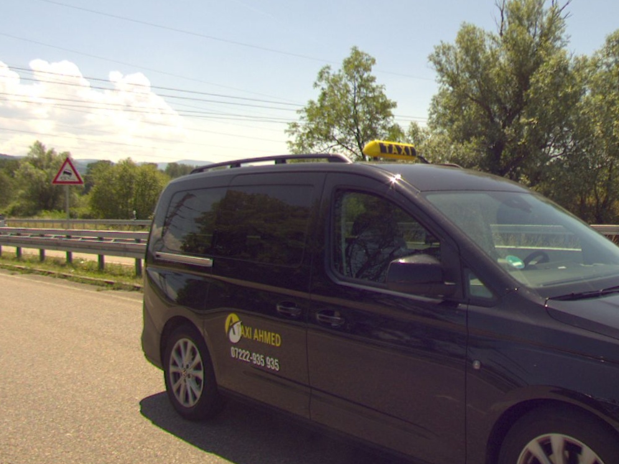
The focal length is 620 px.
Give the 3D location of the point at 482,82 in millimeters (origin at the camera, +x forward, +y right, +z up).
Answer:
(32119, 9259, 7834)

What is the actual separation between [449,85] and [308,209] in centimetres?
3248

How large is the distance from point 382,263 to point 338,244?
0.66 meters

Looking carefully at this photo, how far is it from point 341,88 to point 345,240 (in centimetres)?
3982

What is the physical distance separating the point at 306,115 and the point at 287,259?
32617 millimetres

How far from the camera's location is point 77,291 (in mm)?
12963

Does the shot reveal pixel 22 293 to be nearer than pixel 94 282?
Yes

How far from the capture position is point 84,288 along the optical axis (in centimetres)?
1360

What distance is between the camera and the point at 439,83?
112ft

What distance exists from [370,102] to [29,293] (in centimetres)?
3293

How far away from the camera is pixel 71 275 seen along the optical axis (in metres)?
15.4

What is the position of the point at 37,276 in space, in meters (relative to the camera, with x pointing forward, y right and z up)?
(16.53, -6.50, -1.02)

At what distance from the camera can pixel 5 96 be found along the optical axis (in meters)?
45.5

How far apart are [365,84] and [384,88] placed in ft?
4.59

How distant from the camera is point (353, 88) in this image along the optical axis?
133 feet

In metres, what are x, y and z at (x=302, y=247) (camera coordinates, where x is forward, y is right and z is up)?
(5.78, -0.05, -0.13)

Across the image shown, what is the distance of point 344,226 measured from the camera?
570cm

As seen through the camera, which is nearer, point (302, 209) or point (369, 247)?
point (369, 247)

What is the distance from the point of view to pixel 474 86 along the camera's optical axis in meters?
31.8

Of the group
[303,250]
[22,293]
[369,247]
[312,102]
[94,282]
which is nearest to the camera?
[369,247]

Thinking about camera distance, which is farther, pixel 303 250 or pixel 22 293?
pixel 22 293

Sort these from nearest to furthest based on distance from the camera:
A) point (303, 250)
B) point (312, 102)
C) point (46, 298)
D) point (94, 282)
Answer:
point (303, 250) → point (46, 298) → point (94, 282) → point (312, 102)

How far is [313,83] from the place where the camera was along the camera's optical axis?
4165cm
